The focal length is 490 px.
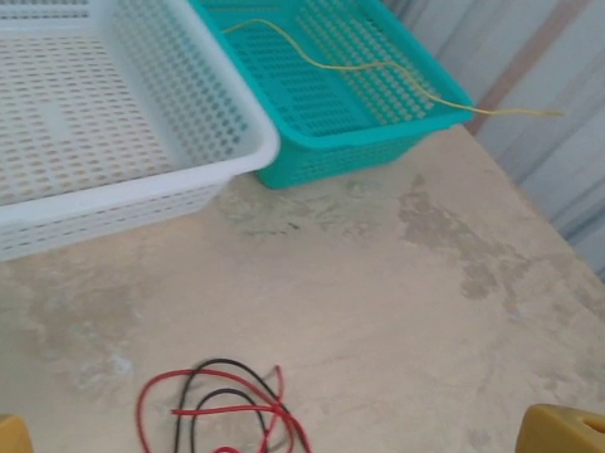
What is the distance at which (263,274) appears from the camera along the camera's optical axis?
0.445 m

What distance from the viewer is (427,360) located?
458 mm

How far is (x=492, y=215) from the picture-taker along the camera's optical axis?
0.633 m

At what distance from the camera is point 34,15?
1.668ft

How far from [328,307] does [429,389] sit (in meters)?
0.115

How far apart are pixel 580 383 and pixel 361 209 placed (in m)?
0.287

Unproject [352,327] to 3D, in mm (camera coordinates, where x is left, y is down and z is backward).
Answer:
(-45, 93, -448)

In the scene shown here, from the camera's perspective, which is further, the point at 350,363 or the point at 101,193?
the point at 350,363

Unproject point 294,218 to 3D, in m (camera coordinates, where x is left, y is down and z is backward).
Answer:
(0.008, -0.008, -0.503)

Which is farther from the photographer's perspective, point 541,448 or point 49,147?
point 49,147

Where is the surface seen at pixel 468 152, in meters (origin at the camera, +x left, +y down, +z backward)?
(-0.227, -0.100, -0.699)

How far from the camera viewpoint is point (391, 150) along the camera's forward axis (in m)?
0.555

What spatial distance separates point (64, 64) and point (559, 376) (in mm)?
603

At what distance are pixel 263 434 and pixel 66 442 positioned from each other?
0.453 ft

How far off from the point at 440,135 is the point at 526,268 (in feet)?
0.712

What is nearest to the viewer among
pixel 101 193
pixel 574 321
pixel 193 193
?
pixel 101 193

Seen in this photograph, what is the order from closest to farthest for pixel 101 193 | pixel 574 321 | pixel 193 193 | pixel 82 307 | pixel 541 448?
pixel 541 448
pixel 101 193
pixel 82 307
pixel 193 193
pixel 574 321

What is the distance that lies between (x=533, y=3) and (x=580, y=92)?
0.452 feet

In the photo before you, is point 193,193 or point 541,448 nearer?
point 541,448

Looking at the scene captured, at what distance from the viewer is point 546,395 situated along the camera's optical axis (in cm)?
48.8

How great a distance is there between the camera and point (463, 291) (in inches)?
20.94

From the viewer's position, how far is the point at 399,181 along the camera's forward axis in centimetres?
60.3

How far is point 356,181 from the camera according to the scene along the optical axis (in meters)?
0.572
